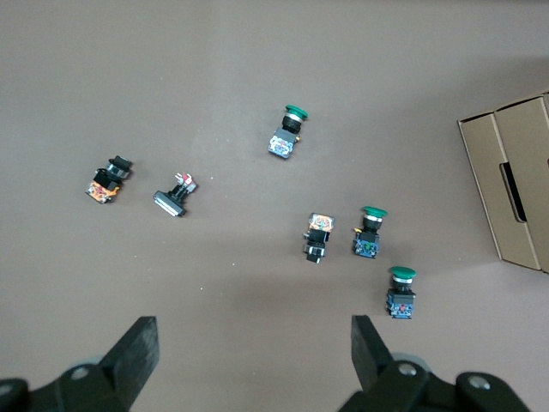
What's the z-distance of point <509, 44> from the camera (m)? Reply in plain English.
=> The distance from the camera to point <509, 44> is 0.518 m.
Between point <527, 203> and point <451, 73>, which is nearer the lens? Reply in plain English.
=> Between point <451, 73> and point <527, 203>, the one that comes first in depth is point <527, 203>.
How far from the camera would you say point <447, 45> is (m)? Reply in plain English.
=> Point <447, 45> lies at roughly 0.519 m from the camera.
